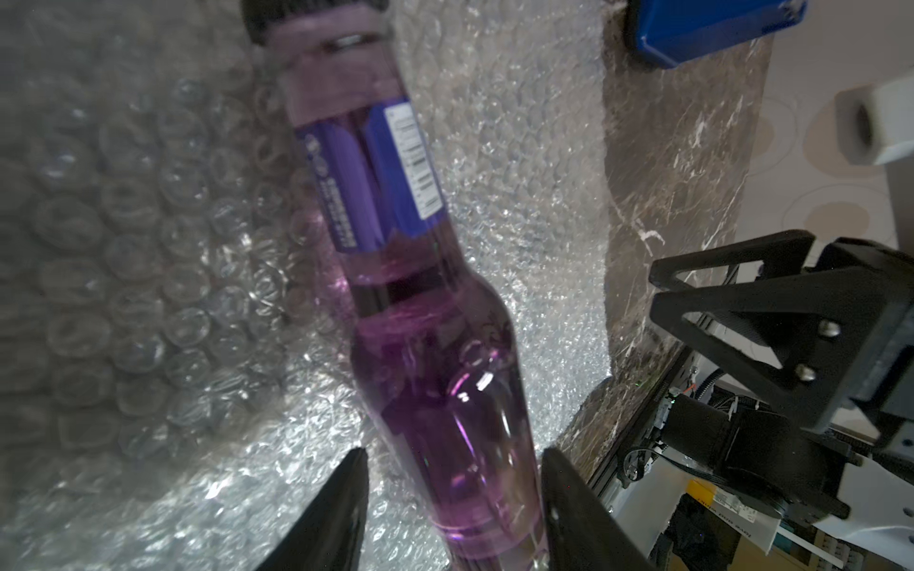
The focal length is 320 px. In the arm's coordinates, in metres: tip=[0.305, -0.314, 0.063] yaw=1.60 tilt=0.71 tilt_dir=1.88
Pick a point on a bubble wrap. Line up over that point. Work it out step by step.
Bubble wrap: at (182, 415)
Where the gripper would land: (453, 465)
Offset right in the picture ≈ -0.059 m
Offset up in the picture ≈ 0.018 m
Picture right, in the arm's axes = (cos(yaw), sin(yaw)) = (cos(1.60), sin(1.60)) = (-0.029, 1.000)
Picture up, in the arm's axes = (-sin(yaw), cos(yaw)) = (-1.000, -0.029)
Move = offset right × picture right + offset up × picture up = -0.059 × (-0.029, 1.000) + 0.018 × (-1.000, -0.029) = (-0.016, -0.060) m
Goal = tip + move = (0.305, -0.314) + (-0.016, -0.060) = (0.289, -0.374) m
Distance to move = √((-0.016)² + (-0.060)²) = 0.062 m
Lined up already (within 0.02 m)? 0.062 ≥ 0.02, so no
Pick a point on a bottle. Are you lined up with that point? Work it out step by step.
Bottle: at (385, 236)
Where the gripper would land: (453, 465)
Offset right in the picture ≈ -0.014 m
Offset up in the picture ≈ 0.064 m
Picture right, in the arm's axes = (cos(yaw), sin(yaw)) = (cos(1.60), sin(1.60)) = (-0.029, 1.000)
Picture up, in the arm's axes = (-sin(yaw), cos(yaw)) = (-1.000, -0.029)
Move = offset right × picture right + offset up × picture up = -0.014 × (-0.029, 1.000) + 0.064 × (-1.000, -0.029) = (-0.064, -0.016) m
Goal = tip + move = (0.305, -0.314) + (-0.064, -0.016) = (0.241, -0.330) m
Distance to move = √((-0.064)² + (-0.016)²) = 0.066 m
Lined up (within 0.02 m)? 0.066 ≥ 0.02, so no
